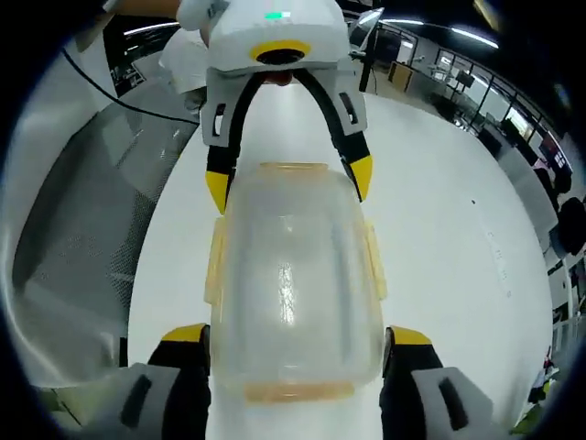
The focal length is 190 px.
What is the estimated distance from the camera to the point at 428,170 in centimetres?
30.5

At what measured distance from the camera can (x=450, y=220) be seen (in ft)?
0.800

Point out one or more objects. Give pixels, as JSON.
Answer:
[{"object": "container", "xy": [293, 284]}, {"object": "chair", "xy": [82, 228]}]

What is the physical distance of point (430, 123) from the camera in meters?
0.463

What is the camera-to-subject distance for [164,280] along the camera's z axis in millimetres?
178

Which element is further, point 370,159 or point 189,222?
point 189,222

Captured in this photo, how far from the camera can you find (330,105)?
0.116 meters

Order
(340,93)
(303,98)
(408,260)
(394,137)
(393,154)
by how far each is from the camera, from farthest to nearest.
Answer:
1. (303,98)
2. (394,137)
3. (393,154)
4. (408,260)
5. (340,93)

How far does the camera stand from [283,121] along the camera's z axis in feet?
1.128

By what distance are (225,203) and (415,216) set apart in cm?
25.0

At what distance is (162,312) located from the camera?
0.160m

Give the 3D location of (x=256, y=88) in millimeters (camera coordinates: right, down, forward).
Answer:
(-28, -113, 117)

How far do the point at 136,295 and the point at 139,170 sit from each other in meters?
0.203

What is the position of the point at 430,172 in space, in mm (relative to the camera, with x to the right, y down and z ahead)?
(276, -122, 301)

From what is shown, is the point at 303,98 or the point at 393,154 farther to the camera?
the point at 303,98

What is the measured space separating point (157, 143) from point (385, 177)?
1.322 feet

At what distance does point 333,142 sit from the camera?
143 millimetres

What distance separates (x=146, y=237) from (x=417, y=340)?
291mm
